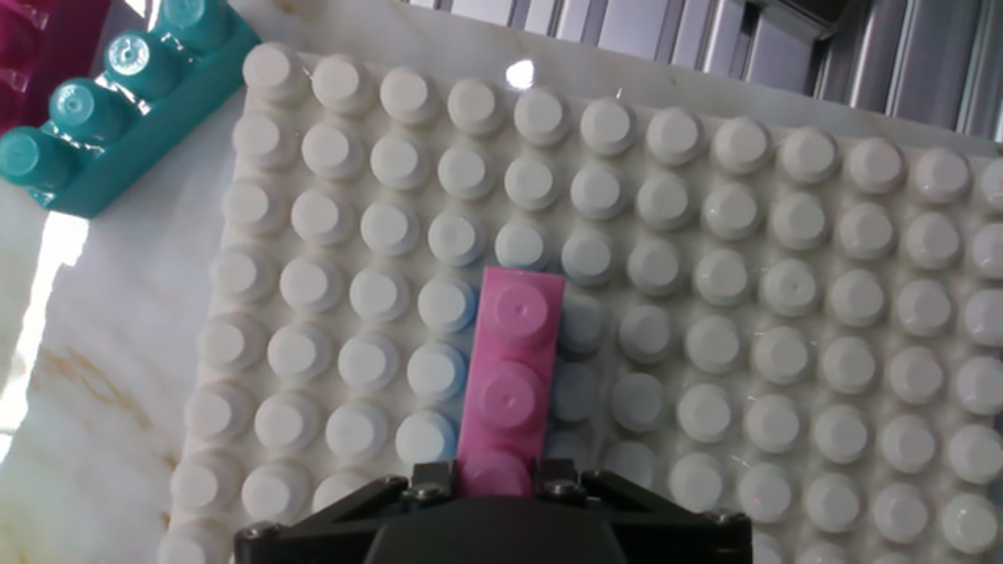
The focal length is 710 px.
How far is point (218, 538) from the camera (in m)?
0.32
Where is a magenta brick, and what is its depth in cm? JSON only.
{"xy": [50, 28], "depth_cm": 33.5}
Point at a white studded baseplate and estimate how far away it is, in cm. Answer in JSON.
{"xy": [774, 253], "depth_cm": 33.6}
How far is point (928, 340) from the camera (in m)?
0.33
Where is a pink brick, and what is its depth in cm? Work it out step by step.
Location: (510, 375)
Edge pixels: (467, 379), (550, 391)
Span in the image = sqrt((550 - 467)**2 + (391 - 379)**2) = 84 px
Physical span ~ 3.1 cm
Depth = focal length * physical span / span in the image = 710 * 3.1 / 84 = 26.2 cm
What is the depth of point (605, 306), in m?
0.34
